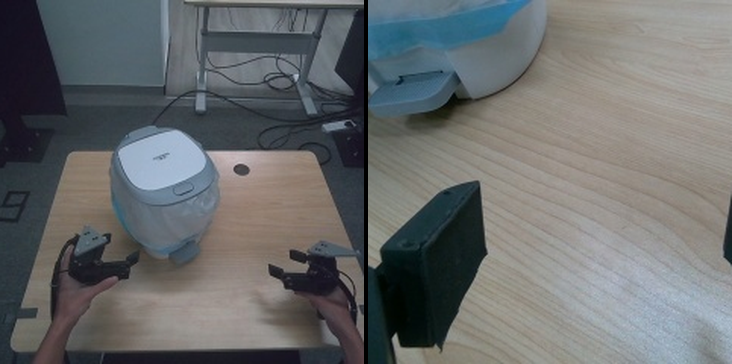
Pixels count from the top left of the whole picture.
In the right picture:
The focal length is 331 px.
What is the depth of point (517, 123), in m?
0.245
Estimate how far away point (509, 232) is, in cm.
18.3
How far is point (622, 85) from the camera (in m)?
0.248
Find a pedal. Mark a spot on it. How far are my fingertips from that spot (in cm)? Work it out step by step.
Where the fingertips would meet: at (601, 200), depth ≈ 11.2 cm
Pedal: at (409, 93), depth ≈ 24.6 cm
Ahead = object depth - fingertip depth = 24.6 - 11.2 = 13.4 cm
Right of the fingertips ≈ -13.3 cm
Down from the fingertips ≈ -7.3 cm
Total distance = √(ahead² + right² + down²) = √(13.4² + (-13.3)² + (-7.3)²) = 20.2 cm
